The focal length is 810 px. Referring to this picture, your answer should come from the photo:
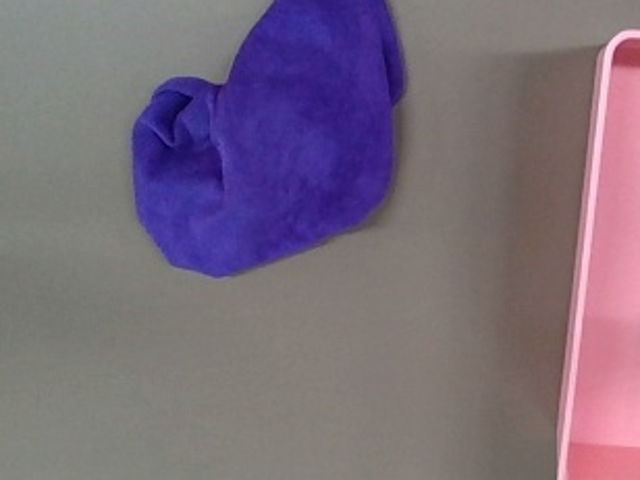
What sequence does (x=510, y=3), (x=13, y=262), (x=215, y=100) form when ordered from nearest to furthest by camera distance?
(x=510, y=3) < (x=215, y=100) < (x=13, y=262)

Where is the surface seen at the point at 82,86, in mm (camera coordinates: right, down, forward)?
(-165, -108, 603)

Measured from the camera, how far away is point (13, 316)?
66.6cm

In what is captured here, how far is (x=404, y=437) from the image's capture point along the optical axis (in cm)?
62.9

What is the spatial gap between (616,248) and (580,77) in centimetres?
12.4

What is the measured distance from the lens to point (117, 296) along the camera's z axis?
644 millimetres

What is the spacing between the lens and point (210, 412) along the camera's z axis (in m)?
0.656

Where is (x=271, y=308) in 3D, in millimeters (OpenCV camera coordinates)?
(-35, 52, 623)

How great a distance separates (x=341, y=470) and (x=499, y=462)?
0.127 metres

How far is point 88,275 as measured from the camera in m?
0.644

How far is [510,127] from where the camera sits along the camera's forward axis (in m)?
0.548

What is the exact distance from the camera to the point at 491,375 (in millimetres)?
600

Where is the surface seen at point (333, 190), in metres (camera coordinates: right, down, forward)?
(0.011, -0.034, 0.561)

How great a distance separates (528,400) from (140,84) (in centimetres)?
36.7

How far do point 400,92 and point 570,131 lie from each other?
0.121 metres

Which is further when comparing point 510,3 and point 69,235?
point 69,235

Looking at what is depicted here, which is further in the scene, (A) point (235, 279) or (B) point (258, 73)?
(A) point (235, 279)

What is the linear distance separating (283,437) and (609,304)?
0.908 ft

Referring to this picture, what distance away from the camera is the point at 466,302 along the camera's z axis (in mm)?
589

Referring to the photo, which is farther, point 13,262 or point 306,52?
point 13,262

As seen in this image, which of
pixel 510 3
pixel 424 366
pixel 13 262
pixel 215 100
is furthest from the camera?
pixel 13 262

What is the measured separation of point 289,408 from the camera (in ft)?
2.106

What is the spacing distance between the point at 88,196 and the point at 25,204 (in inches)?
1.92
